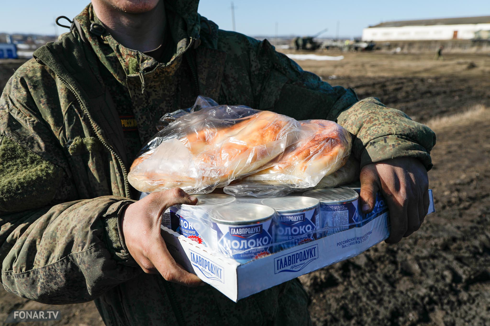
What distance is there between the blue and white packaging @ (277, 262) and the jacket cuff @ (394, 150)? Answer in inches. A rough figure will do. 9 in.
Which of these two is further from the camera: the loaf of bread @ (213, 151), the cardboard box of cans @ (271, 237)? The loaf of bread.
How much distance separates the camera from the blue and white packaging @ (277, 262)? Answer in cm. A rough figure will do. 54 cm.
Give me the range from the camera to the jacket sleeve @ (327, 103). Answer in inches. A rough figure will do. 32 in.
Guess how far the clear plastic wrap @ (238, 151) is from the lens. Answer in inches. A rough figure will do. 24 in.
